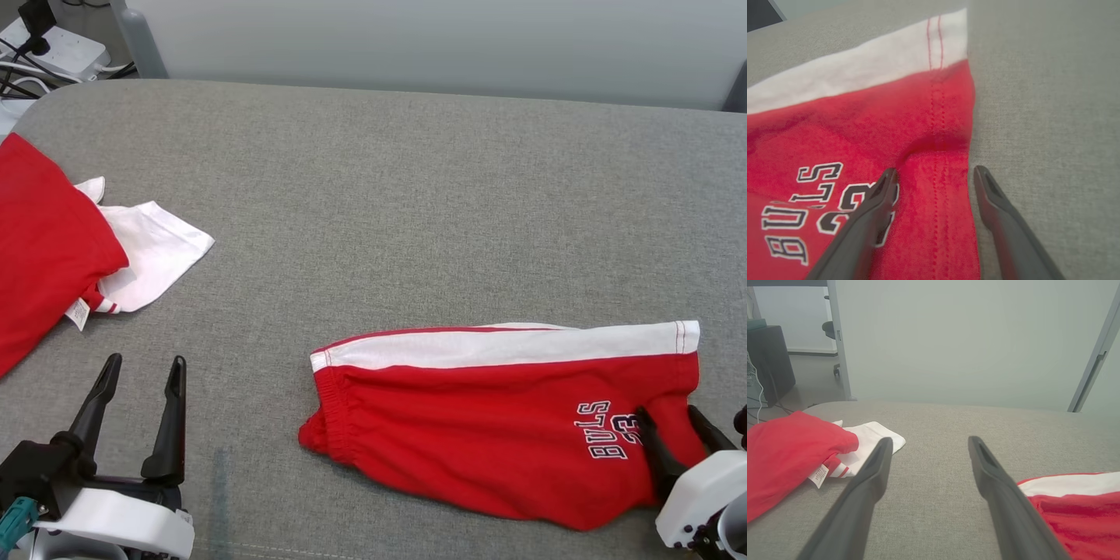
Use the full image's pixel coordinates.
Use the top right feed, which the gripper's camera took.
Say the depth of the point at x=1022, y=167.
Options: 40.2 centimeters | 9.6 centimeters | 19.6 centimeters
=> 9.6 centimeters
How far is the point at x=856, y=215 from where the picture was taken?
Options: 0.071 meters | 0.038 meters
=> 0.071 meters
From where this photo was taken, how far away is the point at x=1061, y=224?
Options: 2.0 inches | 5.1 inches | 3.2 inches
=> 3.2 inches
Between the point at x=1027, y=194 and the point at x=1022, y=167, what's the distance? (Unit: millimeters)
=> 14 millimeters
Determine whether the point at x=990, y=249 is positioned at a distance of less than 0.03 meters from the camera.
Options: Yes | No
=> No
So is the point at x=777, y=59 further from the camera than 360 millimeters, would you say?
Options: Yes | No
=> No
